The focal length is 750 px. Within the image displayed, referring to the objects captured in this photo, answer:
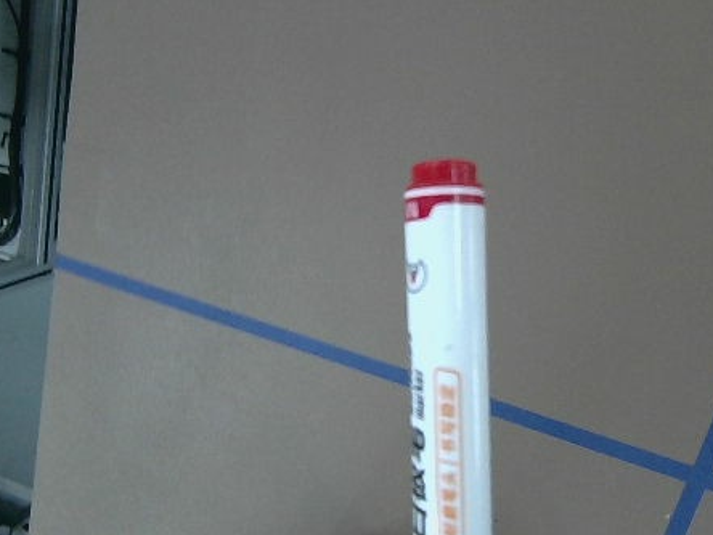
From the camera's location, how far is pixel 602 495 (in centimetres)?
41.4

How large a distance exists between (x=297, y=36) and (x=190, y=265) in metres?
0.151

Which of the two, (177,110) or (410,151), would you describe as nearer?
(410,151)

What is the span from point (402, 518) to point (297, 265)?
0.554 ft

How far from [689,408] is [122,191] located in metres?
0.344

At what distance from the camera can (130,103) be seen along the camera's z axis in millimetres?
436

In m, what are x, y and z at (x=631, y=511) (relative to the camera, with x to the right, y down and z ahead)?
(0.156, 0.138, 0.411)

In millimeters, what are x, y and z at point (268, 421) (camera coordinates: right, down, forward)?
(-55, 97, 469)

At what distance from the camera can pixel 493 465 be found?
431 mm

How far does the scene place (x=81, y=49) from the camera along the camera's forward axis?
436mm

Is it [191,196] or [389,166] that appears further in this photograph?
[191,196]

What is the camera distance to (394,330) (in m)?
0.425

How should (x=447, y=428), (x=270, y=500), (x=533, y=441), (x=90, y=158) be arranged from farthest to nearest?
(x=270, y=500) → (x=90, y=158) → (x=533, y=441) → (x=447, y=428)

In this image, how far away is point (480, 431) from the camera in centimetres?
12.0

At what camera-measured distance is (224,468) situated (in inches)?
19.38

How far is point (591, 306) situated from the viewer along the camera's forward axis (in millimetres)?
385

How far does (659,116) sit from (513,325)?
13.0cm

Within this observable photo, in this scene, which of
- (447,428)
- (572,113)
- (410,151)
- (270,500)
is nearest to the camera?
(447,428)

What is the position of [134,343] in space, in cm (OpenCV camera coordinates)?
(-14.1, 4.8, 48.3)

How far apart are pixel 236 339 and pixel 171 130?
129 mm

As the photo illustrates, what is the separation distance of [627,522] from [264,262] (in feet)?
0.841

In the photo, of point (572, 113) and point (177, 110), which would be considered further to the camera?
point (177, 110)

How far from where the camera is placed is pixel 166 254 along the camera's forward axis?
0.459 m
